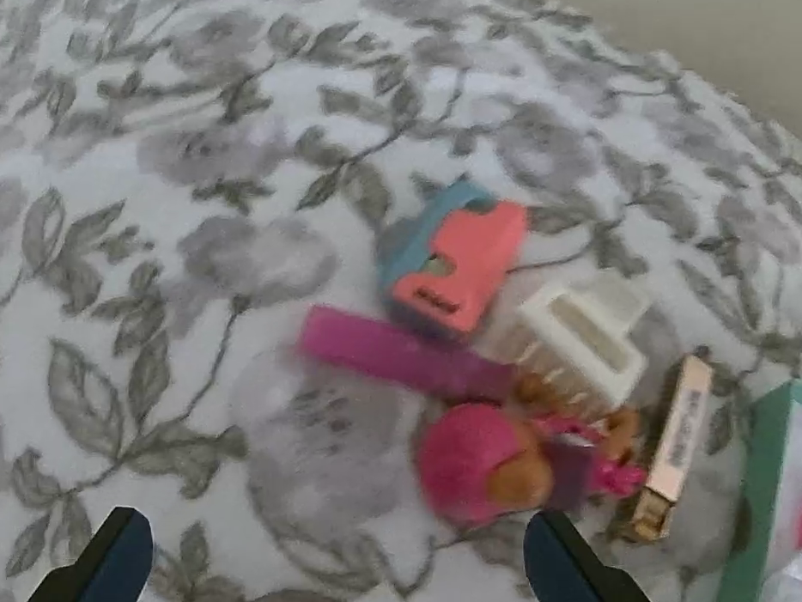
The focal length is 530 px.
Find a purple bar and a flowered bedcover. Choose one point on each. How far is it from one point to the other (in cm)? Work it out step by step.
Purple bar: at (367, 346), depth ≈ 19.6 cm
Flowered bedcover: at (9, 292), depth ≈ 21.4 cm
Offset across the image ≈ 16.9 cm
Depth offset = 21.4 - 19.6 = 1.8 cm
Total distance = √(offset across the image² + depth offset²) = √(16.9² + 1.8²) = 17.0 cm
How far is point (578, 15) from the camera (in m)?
0.307
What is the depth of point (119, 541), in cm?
9.6
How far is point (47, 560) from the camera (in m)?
0.172
